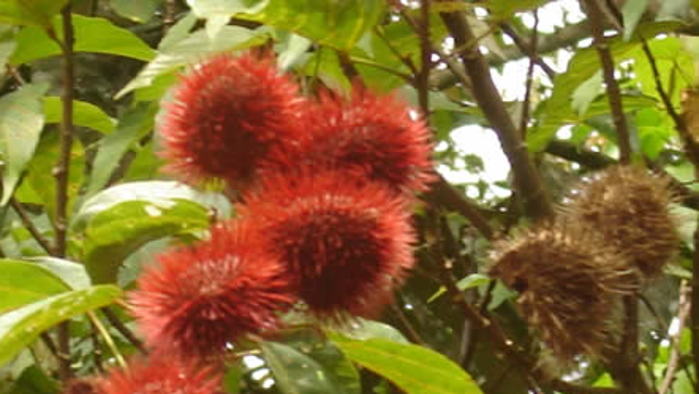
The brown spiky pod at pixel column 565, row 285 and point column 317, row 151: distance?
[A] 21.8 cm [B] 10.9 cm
[B]
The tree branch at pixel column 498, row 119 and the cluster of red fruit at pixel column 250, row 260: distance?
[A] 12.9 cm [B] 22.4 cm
[B]
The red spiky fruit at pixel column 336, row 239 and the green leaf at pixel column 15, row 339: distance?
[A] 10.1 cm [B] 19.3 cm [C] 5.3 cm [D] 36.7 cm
[A]
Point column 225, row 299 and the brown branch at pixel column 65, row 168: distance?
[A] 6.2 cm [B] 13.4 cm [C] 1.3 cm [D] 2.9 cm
[B]
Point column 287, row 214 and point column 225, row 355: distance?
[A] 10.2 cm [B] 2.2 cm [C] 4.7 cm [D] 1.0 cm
[C]
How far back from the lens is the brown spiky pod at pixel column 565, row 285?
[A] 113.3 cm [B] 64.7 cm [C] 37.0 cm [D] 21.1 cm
[B]
